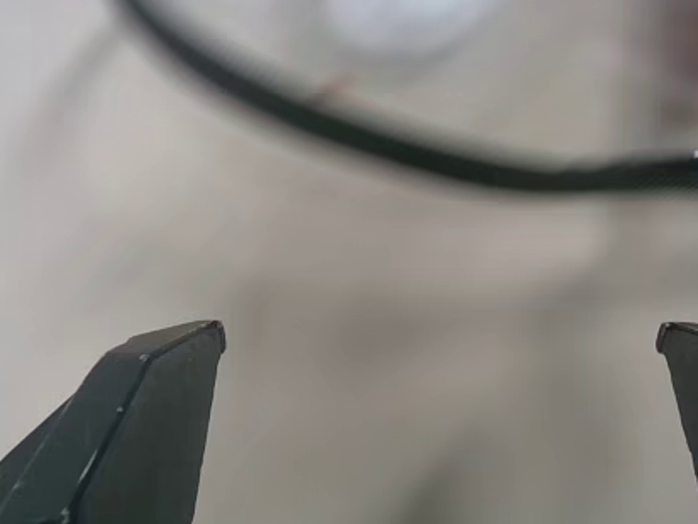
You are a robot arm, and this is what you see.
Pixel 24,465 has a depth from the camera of 0.065 meters.
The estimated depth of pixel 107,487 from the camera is 0.065 meters.
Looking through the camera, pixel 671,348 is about 0.098 meters away.
